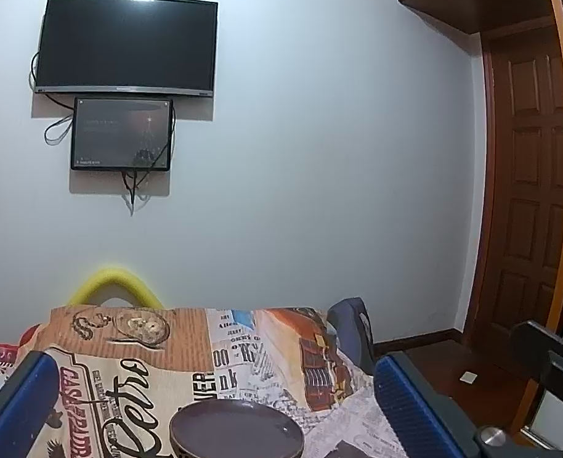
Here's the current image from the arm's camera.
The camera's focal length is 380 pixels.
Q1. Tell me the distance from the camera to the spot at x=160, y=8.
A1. 1.30 metres

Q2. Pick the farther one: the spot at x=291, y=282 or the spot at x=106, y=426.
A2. The spot at x=291, y=282

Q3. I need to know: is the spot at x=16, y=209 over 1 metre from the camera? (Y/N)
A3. Y

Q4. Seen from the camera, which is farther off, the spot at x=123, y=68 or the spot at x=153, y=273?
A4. The spot at x=153, y=273

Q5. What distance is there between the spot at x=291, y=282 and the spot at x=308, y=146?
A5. 0.63 metres

